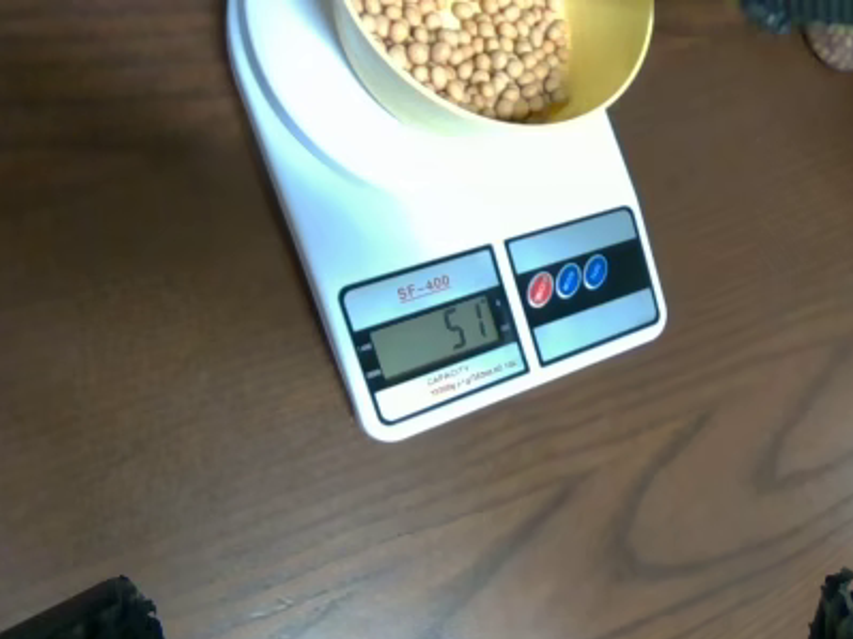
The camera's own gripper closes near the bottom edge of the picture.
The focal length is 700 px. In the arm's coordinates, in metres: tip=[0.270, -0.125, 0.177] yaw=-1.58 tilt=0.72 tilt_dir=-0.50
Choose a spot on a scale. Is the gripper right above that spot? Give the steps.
Scale: at (443, 195)
Going straight down, the gripper lands at: (299, 544)
Offset right in the image ≈ 0.045 m
Offset up in the image ≈ 0.137 m
Image right, in the arm's axes = (cos(yaw), sin(yaw)) = (cos(-1.58), sin(-1.58)) = (-0.009, -1.000)
Image up, in the arm's axes = (-sin(yaw), cos(yaw)) = (1.000, -0.009)
Move = offset right * image right + offset up * image up = 0.045 * (-0.009, -1.000) + 0.137 * (1.000, -0.009) = (0.137, -0.046) m
Target = tip + move = (0.270, -0.125) + (0.137, -0.046) = (0.407, -0.171) m
Distance to move = sqrt(0.137^2 + (-0.046)^2) = 0.145 m
Lined up (within 0.02 m)? 0.145 >= 0.02, so no
